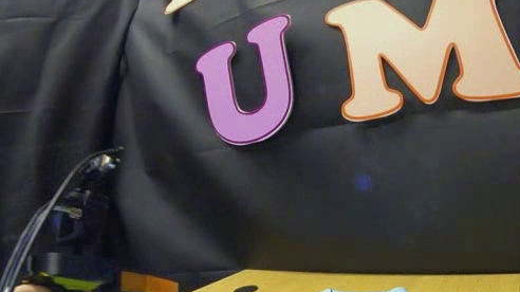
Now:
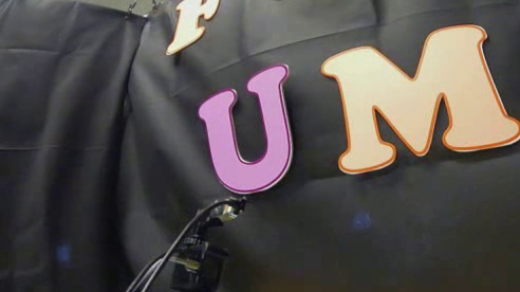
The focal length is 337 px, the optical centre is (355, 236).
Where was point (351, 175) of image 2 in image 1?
[354, 122]
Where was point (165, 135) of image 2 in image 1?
[161, 91]
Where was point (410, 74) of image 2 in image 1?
[419, 24]
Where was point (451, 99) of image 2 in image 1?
[462, 49]
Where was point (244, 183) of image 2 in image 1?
[242, 134]
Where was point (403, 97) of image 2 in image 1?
[411, 46]
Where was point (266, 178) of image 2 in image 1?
[265, 127]
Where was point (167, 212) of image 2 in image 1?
[162, 168]
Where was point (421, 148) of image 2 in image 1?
[430, 96]
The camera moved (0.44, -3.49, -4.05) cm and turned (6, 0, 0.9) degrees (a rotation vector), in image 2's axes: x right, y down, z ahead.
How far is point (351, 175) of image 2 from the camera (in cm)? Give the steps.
In image 1: (354, 122)
Lens distortion: too large to triangulate
Estimated depth ≈ 67.8 cm
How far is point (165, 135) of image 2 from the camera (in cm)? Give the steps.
In image 1: (161, 91)
Lens distortion: too large to triangulate
Estimated depth ≈ 82.5 cm
